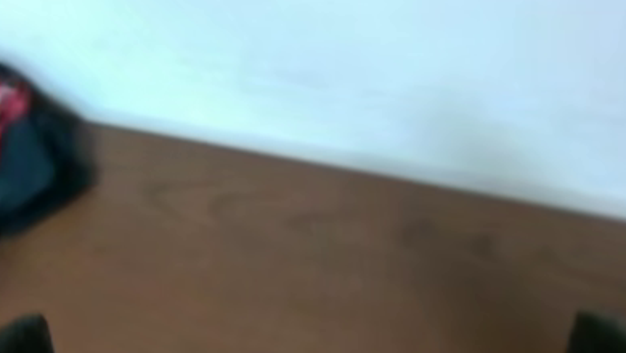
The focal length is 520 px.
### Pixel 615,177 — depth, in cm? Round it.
61 centimetres

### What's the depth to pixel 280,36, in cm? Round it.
58 centimetres

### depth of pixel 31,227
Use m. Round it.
0.66 metres

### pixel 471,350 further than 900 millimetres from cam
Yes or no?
No

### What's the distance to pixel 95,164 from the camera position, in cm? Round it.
73 centimetres

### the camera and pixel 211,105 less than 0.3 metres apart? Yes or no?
No

